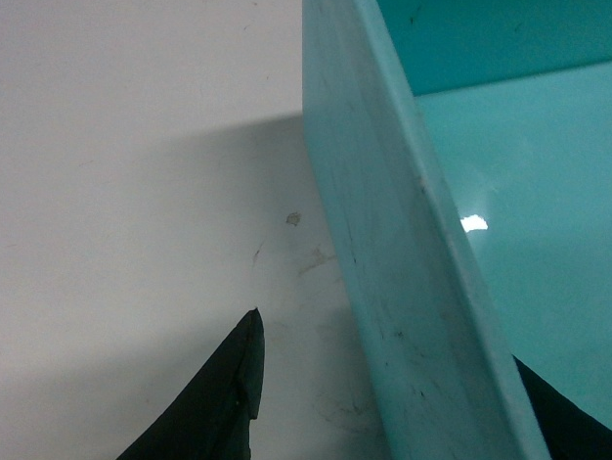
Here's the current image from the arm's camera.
Operator: quick check: the point at 107,158 or the point at 67,361 closer to cam?
Robot: point at 67,361
Operator: Give me the depth of the white tabletop seen at 139,142. Give it in inches.
Robot: 6.2
Operator: Straight-line distance, the point at 328,243 to the white tabletop seen at 139,142 (inches)?
Robot: 3.3
Operator: Can you tell how much farther the camera is from the point at 212,92 than from the point at 115,252 (inches)?
Robot: 0.9
Operator: Could you estimate how far the point at 328,243 is from the camera (inches)?
Robot: 5.9
Operator: How far into the scene is the point at 514,218, counting from the camera (inches)?
Robot: 6.3
Operator: The point at 295,271 — depth (inches)?
Robot: 5.8
